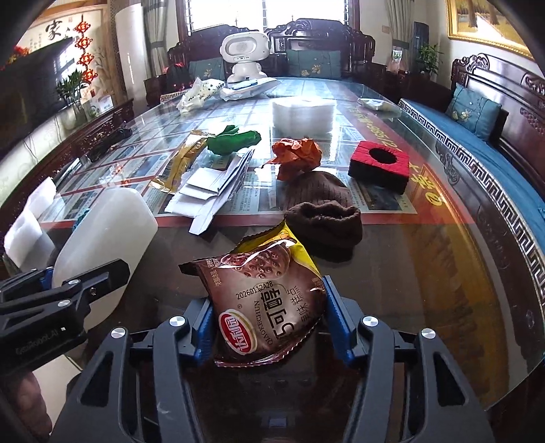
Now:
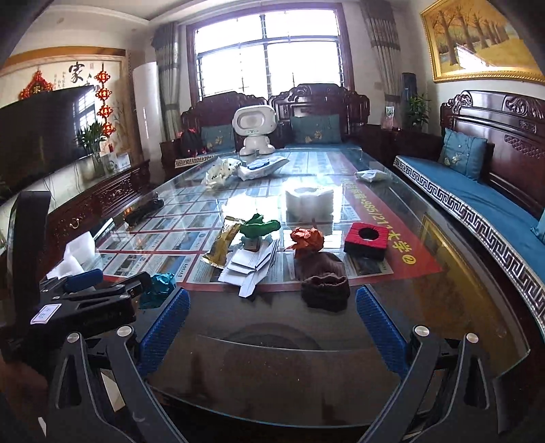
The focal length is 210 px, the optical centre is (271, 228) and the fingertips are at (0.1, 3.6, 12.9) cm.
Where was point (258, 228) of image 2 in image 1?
[230, 140]
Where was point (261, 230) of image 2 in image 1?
[234, 143]
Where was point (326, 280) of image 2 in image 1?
[324, 210]
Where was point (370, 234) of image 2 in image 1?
[385, 157]
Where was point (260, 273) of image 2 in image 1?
[223, 197]
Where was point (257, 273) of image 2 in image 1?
[219, 198]
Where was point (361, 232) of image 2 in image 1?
[372, 153]
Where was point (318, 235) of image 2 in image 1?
[313, 148]
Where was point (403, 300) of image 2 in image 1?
[434, 254]
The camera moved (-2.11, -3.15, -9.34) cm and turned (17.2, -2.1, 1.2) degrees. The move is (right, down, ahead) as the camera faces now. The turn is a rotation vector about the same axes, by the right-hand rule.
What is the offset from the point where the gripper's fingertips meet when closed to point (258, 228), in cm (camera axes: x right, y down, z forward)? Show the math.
Same point in image 1: (230, 140)
Lens distortion: too large to triangulate
Estimated depth ≈ 35.4 cm
Right of the camera = (x - centre x) × depth / focal length = (258 - 271) × 35.4 / 210 = -2.2 cm
Down from the camera = (y - centre y) × depth / focal length = (228 - 228) × 35.4 / 210 = 0.0 cm
Offset = (right, down, depth) - fingertips = (-2.2, 0.0, 35.4) - (0.1, 3.6, 12.9) = (-2.3, -3.6, 22.5) cm
Between the fingers? no
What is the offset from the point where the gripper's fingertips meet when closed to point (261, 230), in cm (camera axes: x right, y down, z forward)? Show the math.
Same point in image 1: (234, 143)
Lens distortion: too large to triangulate
Estimated depth ≈ 35.5 cm
Right of the camera = (x - centre x) × depth / focal length = (261 - 271) × 35.5 / 210 = -1.7 cm
Down from the camera = (y - centre y) × depth / focal length = (230 - 228) × 35.5 / 210 = 0.3 cm
Offset = (right, down, depth) - fingertips = (-1.7, 0.3, 35.5) - (0.1, 3.6, 12.9) = (-1.8, -3.3, 22.6) cm
Between the fingers? no
